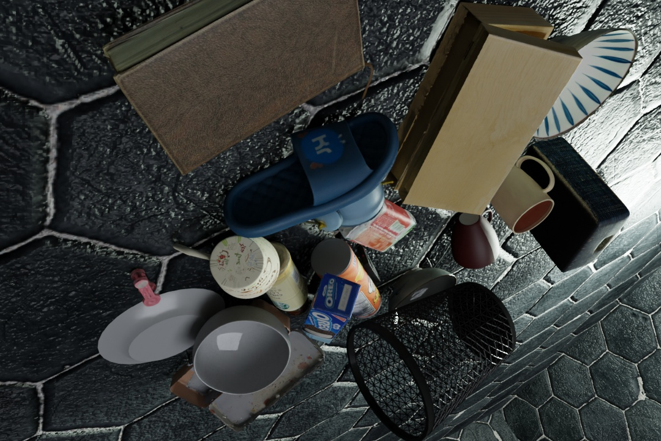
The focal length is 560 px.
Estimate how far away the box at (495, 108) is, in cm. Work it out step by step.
Opposite edges: (529, 8), (428, 207)
Physical span across the view ≈ 27.2 cm
Span in pixels = √((529 − 428)² + (207 − 8)²) = 223 px
Distance = focal length × physical span / span in pixels = 560 × 27.2 / 223 = 68.3 cm
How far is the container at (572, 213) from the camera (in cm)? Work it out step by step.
Opposite edges: (525, 152), (606, 247)
Physical span across the view ≈ 21.2 cm
Span in pixels = √((606 − 525)² + (247 − 152)²) = 125 px
Distance = focal length × physical span / span in pixels = 560 × 21.2 / 125 = 95.0 cm
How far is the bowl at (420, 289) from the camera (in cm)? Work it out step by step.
Opposite edges: (388, 304), (456, 278)
Physical span across the view ≈ 14.1 cm
Span in pixels = √((456 − 388)² + (304 − 278)²) = 73 px
Distance = focal length × physical span / span in pixels = 560 × 14.1 / 73 = 108.2 cm
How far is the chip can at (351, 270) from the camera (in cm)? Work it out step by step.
Opposite edges: (320, 242), (373, 315)
Physical span across the view ≈ 14.6 cm
Span in pixels = √((373 − 320)² + (315 − 242)²) = 90 px
Distance = focal length × physical span / span in pixels = 560 × 14.6 / 90 = 90.8 cm
